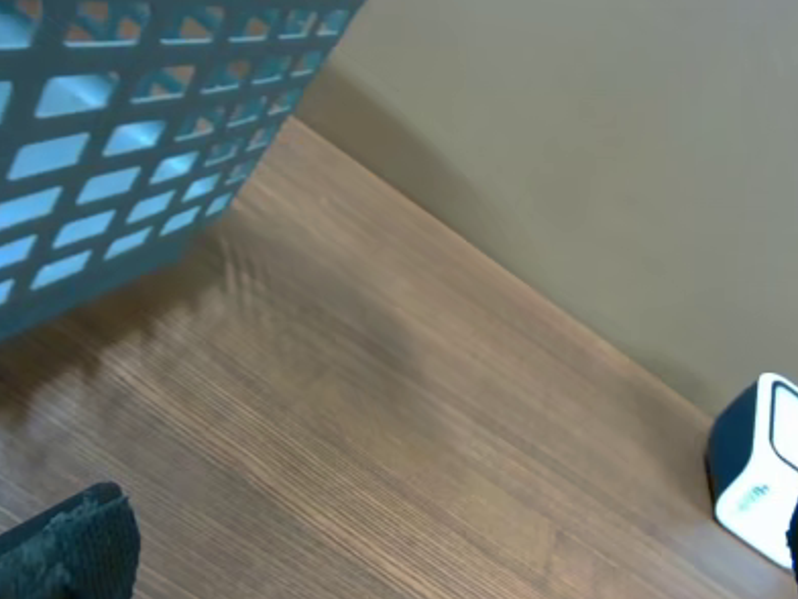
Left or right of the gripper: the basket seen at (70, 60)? left
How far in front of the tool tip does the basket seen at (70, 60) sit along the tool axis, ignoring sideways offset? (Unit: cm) about 10.6 cm
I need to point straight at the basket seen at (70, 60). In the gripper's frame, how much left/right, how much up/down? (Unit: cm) left: 10.3 cm, up: 5.0 cm
